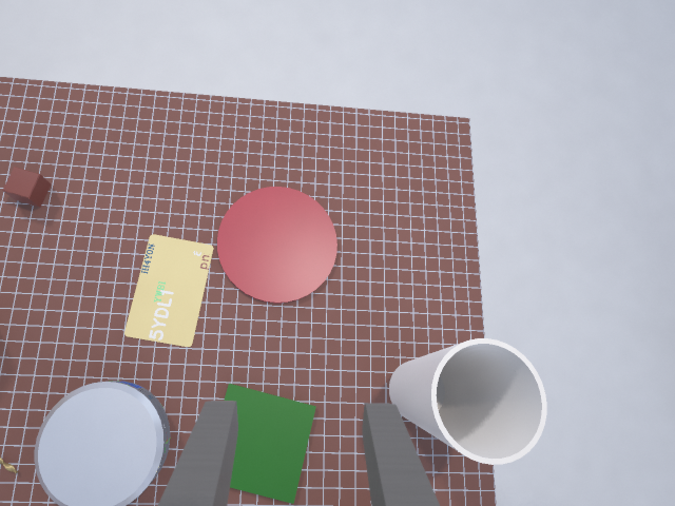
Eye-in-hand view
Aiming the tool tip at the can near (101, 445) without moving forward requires 13cm left and 17cm down.
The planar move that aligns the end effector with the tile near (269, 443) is 2cm left and 20cm down.
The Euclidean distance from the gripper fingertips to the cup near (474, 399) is 27cm.
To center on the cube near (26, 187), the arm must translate left.
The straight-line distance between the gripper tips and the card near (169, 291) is 29cm.
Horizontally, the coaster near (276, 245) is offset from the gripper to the left.
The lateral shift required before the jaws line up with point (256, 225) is 4cm left.
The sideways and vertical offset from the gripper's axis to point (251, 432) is 4cm left and 19cm down.
